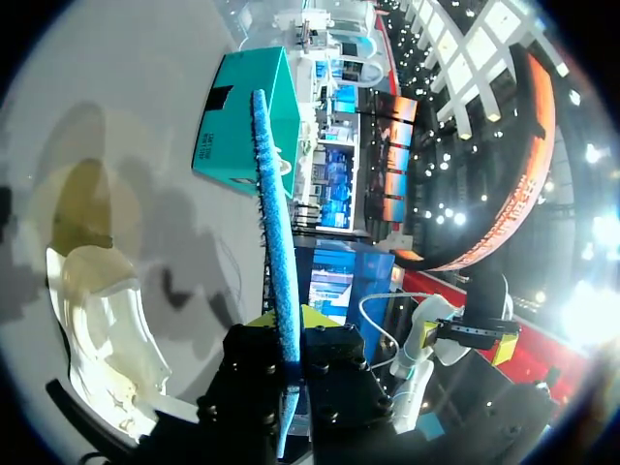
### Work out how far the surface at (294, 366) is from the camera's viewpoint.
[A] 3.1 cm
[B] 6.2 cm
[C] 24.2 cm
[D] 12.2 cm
B

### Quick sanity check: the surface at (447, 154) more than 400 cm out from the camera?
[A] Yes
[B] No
A

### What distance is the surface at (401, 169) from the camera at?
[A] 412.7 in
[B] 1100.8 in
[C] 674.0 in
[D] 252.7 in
D

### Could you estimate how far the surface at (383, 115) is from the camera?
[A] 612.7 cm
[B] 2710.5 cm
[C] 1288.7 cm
A

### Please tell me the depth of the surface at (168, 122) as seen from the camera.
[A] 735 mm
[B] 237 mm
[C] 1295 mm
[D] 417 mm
B

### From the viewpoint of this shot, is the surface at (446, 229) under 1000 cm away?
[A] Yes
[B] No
A

